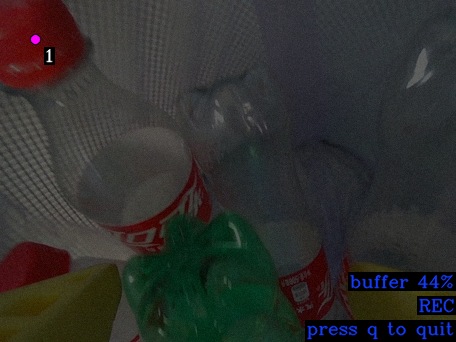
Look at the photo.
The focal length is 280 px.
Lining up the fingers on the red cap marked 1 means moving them 53 millimetres left and 72 millimetres up.
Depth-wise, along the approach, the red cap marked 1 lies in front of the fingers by 14 millimetres.
